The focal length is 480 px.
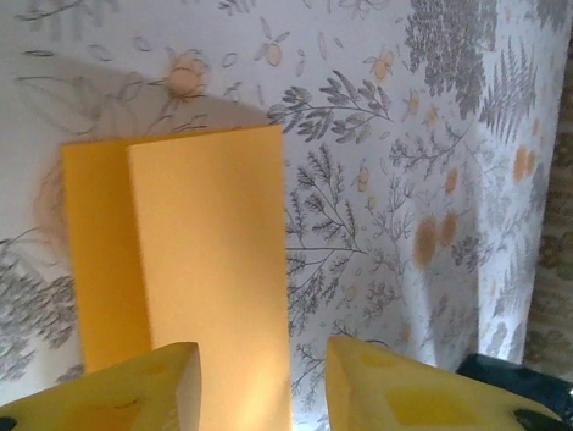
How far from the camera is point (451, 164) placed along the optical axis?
36.8 cm

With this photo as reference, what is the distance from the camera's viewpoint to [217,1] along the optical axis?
172 mm

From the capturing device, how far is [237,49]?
18.4cm

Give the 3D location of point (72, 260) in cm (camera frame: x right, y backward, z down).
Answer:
(-6.8, -14.8, 1.4)

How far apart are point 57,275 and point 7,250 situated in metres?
0.018

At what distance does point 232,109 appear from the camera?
0.616 feet

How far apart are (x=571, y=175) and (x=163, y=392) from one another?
0.701 meters

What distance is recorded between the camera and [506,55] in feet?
1.384

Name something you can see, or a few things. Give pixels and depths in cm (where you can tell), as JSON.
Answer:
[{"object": "table", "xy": [410, 79], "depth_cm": 29.6}, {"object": "sheet", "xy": [209, 275]}]

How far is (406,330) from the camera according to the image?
0.356 metres

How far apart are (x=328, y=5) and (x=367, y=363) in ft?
0.615

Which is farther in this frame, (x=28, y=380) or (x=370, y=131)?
(x=370, y=131)

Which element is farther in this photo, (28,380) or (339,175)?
(339,175)

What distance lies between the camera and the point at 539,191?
0.585 metres

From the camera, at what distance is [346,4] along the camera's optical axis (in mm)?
233

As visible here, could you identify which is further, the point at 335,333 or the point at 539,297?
the point at 539,297

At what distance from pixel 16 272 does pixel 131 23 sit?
85 mm

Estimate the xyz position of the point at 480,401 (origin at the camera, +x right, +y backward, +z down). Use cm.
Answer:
(2.7, -6.9, 2.6)
